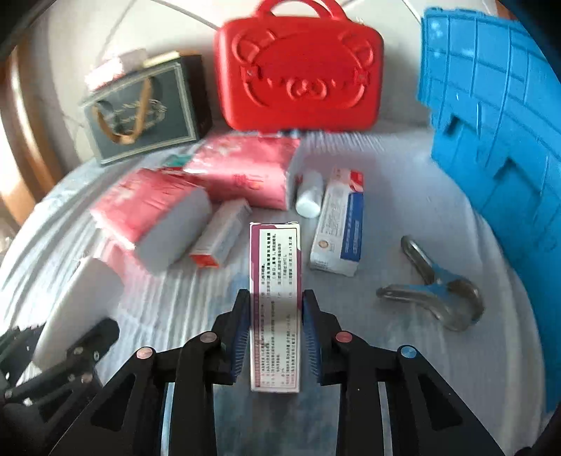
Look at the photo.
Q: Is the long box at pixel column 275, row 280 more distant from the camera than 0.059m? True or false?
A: true
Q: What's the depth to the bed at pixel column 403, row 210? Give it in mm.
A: About 221mm from the camera.
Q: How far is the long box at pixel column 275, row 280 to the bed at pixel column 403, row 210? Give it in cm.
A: Roughly 19.3cm.
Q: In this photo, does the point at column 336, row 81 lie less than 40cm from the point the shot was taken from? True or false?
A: true
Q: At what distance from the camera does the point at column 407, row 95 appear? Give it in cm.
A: Somewhere near 41.1cm.
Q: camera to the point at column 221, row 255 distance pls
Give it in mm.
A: About 181mm.
